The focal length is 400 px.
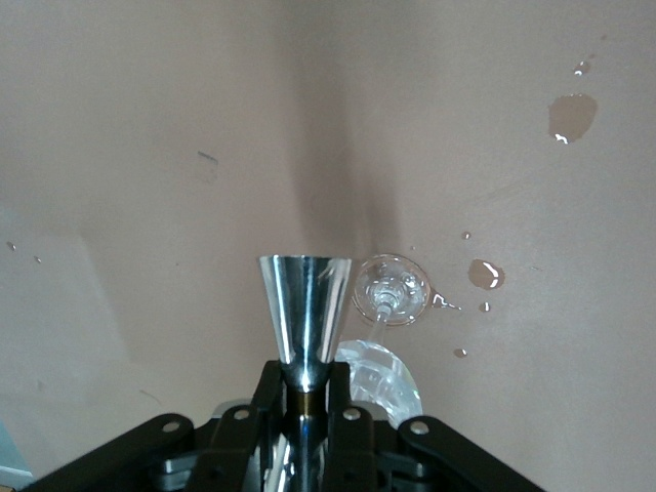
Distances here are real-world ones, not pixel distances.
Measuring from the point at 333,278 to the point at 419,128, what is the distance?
186mm

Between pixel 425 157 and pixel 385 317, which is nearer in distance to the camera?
pixel 425 157

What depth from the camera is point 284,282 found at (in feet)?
0.439

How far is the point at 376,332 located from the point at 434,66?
217 mm

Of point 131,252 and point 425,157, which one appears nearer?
point 425,157

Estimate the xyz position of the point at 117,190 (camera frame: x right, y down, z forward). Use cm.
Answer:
(-20.4, -5.8, 37.7)

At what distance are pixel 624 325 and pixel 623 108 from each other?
160mm

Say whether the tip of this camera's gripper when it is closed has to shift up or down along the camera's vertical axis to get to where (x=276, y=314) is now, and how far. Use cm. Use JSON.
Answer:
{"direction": "up", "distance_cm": 4.0}

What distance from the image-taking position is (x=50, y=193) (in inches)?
15.76

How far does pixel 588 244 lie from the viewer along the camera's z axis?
0.281 meters

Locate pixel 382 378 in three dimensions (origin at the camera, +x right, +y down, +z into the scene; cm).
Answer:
(2.9, 7.1, 22.0)

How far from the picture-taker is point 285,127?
30.8cm

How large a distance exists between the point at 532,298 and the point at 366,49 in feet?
0.733

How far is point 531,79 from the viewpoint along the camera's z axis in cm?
25.1

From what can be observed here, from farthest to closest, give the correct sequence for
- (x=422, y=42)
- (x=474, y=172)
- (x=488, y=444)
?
(x=488, y=444), (x=474, y=172), (x=422, y=42)

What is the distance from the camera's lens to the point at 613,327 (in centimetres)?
30.1

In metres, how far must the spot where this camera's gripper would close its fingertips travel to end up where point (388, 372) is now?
0.071

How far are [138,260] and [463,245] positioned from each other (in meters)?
0.316

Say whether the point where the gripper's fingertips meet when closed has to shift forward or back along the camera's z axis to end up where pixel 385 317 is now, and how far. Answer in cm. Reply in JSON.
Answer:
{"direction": "forward", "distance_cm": 16.8}

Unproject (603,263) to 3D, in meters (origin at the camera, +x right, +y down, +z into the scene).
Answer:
(0.196, 0.010, 0.284)

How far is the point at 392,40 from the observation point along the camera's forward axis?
0.865 feet

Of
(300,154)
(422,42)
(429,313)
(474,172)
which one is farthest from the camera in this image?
(429,313)

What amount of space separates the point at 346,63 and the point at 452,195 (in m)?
0.121

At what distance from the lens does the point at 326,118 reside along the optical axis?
0.973 feet

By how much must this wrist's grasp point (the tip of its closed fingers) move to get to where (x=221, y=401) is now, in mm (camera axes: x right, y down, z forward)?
(-117, 114, 298)

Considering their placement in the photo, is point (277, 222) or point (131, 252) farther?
point (131, 252)

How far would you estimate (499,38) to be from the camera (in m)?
0.247
